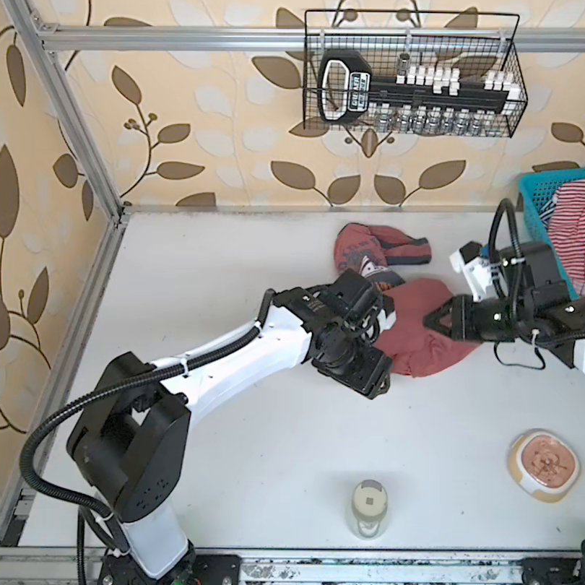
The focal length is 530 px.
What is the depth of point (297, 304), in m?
0.628
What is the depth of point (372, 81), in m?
0.838
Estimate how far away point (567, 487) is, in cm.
81.8
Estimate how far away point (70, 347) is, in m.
1.059
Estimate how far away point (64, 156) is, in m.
1.071
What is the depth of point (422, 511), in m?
0.827
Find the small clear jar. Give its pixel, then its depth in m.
(368, 511), 0.725 m
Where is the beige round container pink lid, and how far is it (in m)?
(544, 464), 0.840 m
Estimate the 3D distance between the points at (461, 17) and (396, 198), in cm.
43.7
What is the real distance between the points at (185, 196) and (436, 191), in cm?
58.6
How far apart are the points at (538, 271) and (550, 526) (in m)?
0.426
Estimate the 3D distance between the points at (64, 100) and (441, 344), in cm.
85.1
